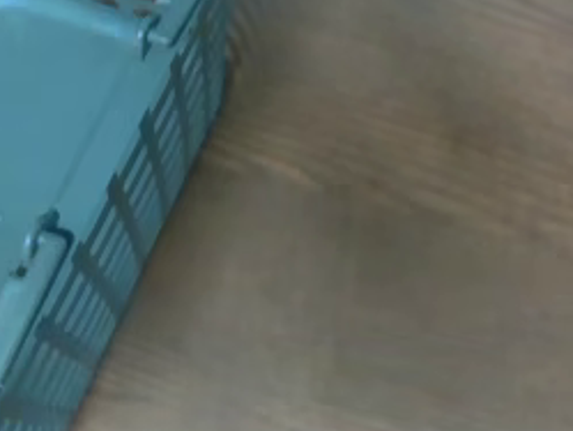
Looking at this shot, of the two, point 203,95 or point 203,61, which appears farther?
point 203,95

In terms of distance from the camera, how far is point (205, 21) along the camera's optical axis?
1.243 ft

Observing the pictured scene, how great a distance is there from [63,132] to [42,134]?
16 mm

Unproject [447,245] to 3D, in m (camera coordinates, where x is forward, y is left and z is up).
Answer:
(0.576, -0.125, -0.023)

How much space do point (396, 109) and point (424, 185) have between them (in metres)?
0.070

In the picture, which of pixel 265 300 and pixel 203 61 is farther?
pixel 265 300

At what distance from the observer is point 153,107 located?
1.066ft

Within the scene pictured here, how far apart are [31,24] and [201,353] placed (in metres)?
0.299

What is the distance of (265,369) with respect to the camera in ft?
1.793

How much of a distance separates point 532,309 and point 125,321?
301 mm

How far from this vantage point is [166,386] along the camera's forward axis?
21.39 inches

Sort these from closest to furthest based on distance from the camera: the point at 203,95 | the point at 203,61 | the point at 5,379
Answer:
the point at 5,379 → the point at 203,61 → the point at 203,95

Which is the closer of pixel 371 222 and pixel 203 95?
pixel 203 95

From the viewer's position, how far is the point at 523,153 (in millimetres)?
602

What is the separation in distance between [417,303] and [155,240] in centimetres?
19.7

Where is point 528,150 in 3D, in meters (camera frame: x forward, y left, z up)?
(0.602, -0.200, 0.053)

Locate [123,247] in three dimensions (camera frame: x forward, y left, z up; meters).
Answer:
(0.429, 0.090, -0.017)

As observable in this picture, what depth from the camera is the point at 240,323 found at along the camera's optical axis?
1.827 ft

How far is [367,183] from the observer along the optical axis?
0.593m

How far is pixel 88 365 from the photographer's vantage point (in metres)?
0.490

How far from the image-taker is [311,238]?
1.897 ft

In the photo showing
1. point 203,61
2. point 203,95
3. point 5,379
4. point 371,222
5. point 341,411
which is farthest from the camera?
point 371,222

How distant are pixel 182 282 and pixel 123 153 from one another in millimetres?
263
